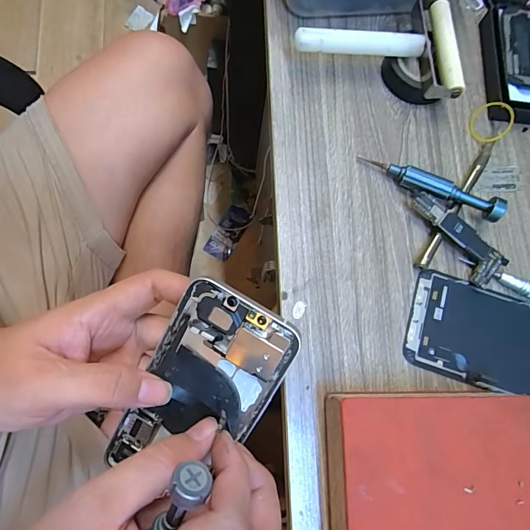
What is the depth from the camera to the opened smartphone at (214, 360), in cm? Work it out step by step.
Edges: (206, 277), (112, 466)
Real size parallel to the image plane ≈ 12.4 cm
Apparent size = √((206 − 112)² + (466 − 277)²) = 211 px
Focal length ≈ 380 px
Depth = focal length × real size ÷ apparent size = 380 × 12.4 ÷ 211 = 22.3 cm
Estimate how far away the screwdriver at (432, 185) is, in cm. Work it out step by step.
Edges: (358, 156), (504, 213)
Real size parallel to the image plane ≈ 11.4 cm
Apparent size = √((504 − 358)² + (213 − 156)²) = 157 px
Depth = focal length × real size ÷ apparent size = 380 × 11.4 ÷ 157 = 27.6 cm
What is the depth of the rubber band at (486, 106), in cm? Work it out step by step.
Edges: (468, 122), (514, 122)
Real size parallel to the image plane ≈ 3.6 cm
Apparent size = 514 − 468 = 46 px
Depth = focal length × real size ÷ apparent size = 380 × 3.6 ÷ 46 = 29.7 cm
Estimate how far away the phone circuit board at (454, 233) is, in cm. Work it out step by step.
Edges: (414, 194), (499, 271)
Real size parallel to the image plane ≈ 8.1 cm
Apparent size = √((499 − 414)² + (271 − 194)²) = 115 px
Depth = focal length × real size ÷ apparent size = 380 × 8.1 ÷ 115 = 26.8 cm
